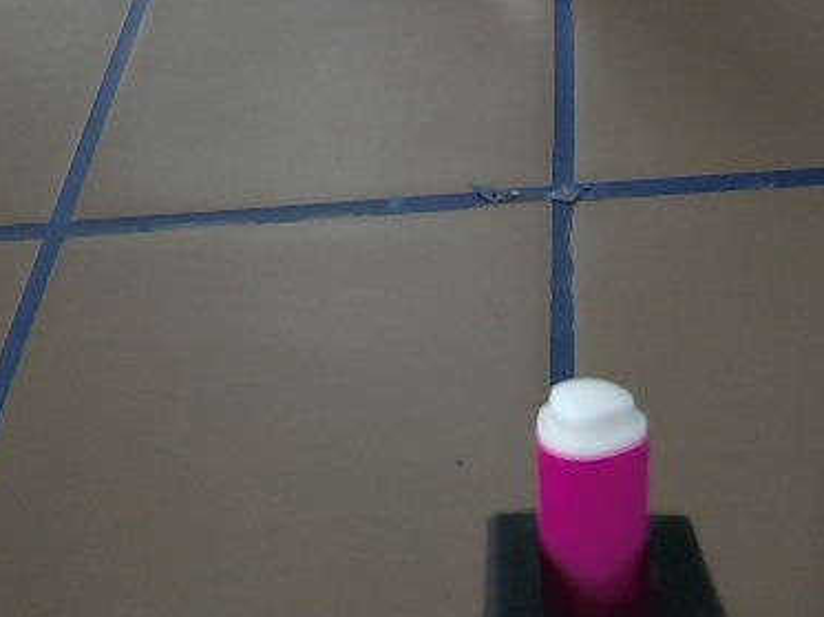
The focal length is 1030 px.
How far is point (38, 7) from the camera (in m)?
0.61
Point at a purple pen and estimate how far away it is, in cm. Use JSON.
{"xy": [593, 443], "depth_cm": 13.9}
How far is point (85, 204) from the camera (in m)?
0.51
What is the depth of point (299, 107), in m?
0.53
